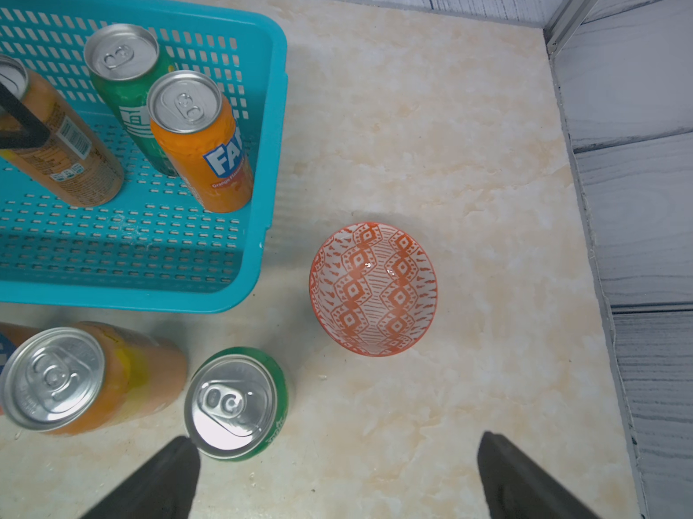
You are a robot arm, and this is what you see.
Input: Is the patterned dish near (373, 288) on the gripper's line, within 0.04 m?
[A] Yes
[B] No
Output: [B] No
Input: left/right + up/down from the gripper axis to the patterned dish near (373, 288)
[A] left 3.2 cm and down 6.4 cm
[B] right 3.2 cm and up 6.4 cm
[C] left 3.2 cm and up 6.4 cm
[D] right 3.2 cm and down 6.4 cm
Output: [D] right 3.2 cm and down 6.4 cm
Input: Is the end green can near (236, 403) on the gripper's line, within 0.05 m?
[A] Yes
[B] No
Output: [B] No
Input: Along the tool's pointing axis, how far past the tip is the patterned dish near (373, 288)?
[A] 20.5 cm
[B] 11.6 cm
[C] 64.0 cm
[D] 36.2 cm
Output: [A] 20.5 cm
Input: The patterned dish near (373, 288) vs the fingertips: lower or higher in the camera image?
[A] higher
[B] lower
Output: [A] higher
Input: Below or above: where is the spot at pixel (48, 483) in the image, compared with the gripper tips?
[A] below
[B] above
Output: [A] below
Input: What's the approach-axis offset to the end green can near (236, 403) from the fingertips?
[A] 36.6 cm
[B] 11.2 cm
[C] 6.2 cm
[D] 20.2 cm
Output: [C] 6.2 cm
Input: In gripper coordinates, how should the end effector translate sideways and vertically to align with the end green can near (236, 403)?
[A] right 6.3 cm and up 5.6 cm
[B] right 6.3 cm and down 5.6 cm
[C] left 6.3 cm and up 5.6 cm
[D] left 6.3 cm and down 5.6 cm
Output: [D] left 6.3 cm and down 5.6 cm
